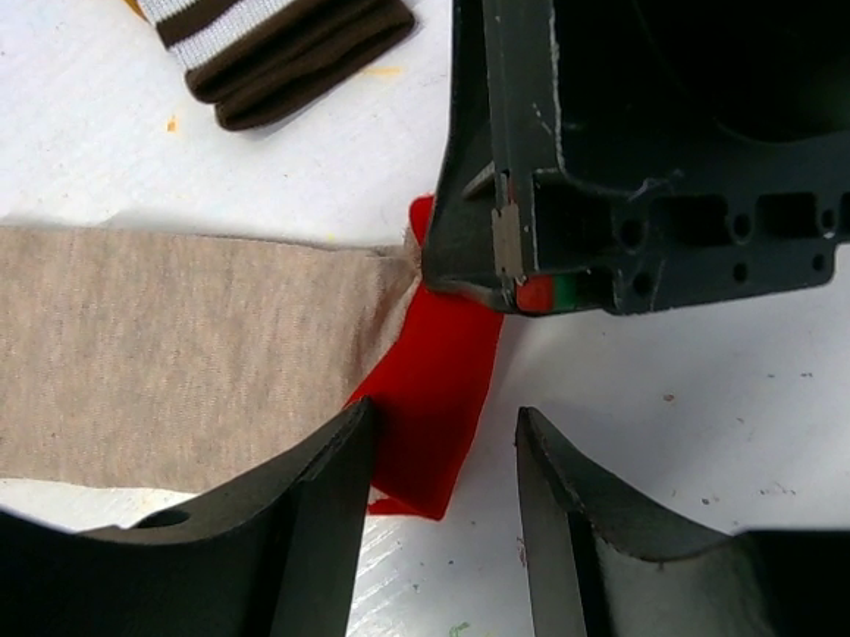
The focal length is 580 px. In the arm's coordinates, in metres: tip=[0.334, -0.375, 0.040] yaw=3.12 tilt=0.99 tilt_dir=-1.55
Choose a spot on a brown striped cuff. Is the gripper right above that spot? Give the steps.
Brown striped cuff: at (279, 44)
Spot straight below the gripper: (448, 416)
Offset right in the image ≈ -0.054 m
Offset up in the image ≈ 0.112 m
Image right, in the arm's axes = (cos(yaw), sin(yaw)) = (cos(3.12), sin(3.12)) = (-1.000, 0.022)
Image up, in the arm's axes = (-sin(yaw), cos(yaw)) = (-0.022, -1.000)
Move = offset right * image right + offset up * image up = -0.054 * (-1.000, 0.022) + 0.112 * (-0.022, -1.000) = (0.052, -0.113) m
New position = tip + move = (0.334, -0.375) + (0.052, -0.113) = (0.386, -0.488) m
Distance to move = sqrt(0.052^2 + (-0.113)^2) = 0.124 m
Lined up (within 0.02 m)? 0.124 >= 0.02, so no
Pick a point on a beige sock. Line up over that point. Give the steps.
Beige sock: at (176, 360)
Spot straight below the gripper: (448, 416)
Offset right in the image ≈ -0.090 m
Offset up in the image ≈ 0.016 m
Image right, in the arm's axes = (cos(yaw), sin(yaw)) = (cos(3.12), sin(3.12)) = (-1.000, 0.022)
Image up, in the arm's axes = (-sin(yaw), cos(yaw)) = (-0.022, -1.000)
Move = offset right * image right + offset up * image up = -0.090 * (-1.000, 0.022) + 0.016 * (-0.022, -1.000) = (0.090, -0.018) m
New position = tip + move = (0.334, -0.375) + (0.090, -0.018) = (0.424, -0.393) m
Distance to move = sqrt(0.090^2 + (-0.018)^2) = 0.092 m
Lined up already (within 0.02 m)? 0.092 >= 0.02, so no
